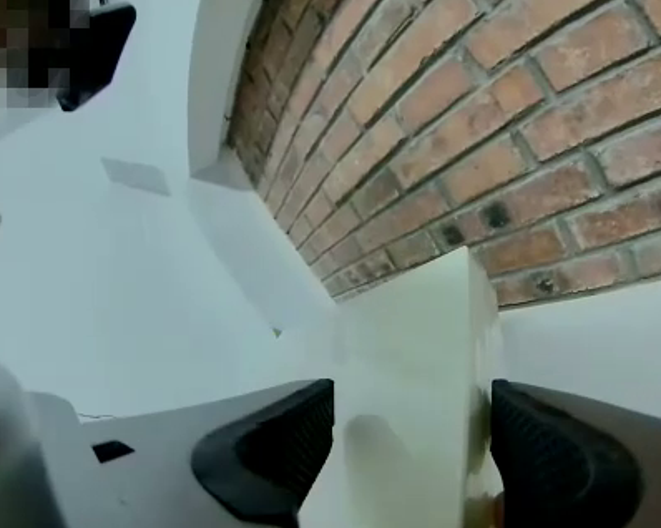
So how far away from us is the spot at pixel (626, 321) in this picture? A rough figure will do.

15 centimeters.

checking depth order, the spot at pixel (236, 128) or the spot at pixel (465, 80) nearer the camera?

The spot at pixel (465, 80).

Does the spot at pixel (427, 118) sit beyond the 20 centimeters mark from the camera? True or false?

True.

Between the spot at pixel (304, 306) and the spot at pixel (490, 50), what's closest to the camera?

The spot at pixel (490, 50).

